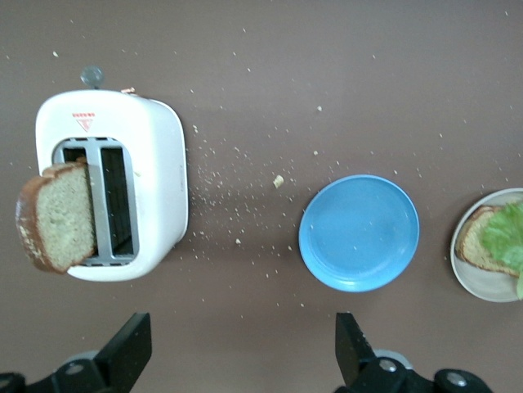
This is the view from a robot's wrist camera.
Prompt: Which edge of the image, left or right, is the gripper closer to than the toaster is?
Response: right

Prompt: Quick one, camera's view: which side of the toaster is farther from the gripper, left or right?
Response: left

